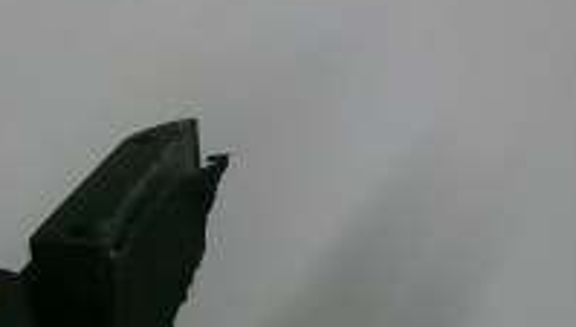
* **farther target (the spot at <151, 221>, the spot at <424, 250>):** the spot at <424, 250>
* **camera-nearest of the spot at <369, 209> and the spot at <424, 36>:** the spot at <369, 209>
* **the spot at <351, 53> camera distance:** 0.230 m
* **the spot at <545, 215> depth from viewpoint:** 0.203 m
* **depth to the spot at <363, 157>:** 0.210 m
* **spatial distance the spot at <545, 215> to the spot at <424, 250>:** 0.045 m
